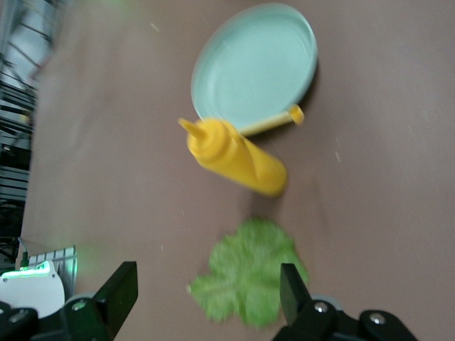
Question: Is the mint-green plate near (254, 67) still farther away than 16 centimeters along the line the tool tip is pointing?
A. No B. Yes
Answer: B. Yes

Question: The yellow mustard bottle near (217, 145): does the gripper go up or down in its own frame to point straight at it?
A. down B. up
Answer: B. up

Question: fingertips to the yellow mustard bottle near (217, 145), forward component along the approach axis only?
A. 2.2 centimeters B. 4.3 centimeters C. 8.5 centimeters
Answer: C. 8.5 centimeters

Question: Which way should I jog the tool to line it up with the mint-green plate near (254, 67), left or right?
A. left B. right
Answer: B. right

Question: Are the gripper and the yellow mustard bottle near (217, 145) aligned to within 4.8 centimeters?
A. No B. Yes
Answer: A. No

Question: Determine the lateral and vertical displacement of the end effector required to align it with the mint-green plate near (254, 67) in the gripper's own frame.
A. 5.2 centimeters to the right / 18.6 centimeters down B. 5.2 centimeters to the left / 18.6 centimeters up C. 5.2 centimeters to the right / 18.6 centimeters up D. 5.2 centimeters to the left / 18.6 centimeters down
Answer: C. 5.2 centimeters to the right / 18.6 centimeters up

